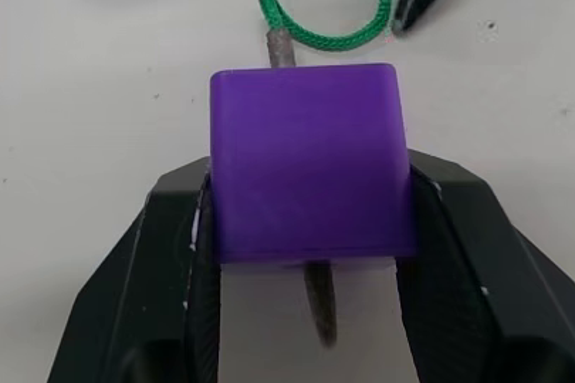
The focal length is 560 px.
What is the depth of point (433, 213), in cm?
7.2
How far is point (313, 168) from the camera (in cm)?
7.9
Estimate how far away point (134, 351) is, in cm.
5.8
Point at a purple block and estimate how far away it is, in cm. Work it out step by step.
Location: (308, 162)
Edges: (212, 169), (407, 157)
Size in pixels = sqrt((407 - 212)^2 + (169 - 157)^2) = 195 px
True size: about 2.8 cm
Distance = focal length * true size / size in pixels = 560 * 2.8 / 195 = 8.0 cm
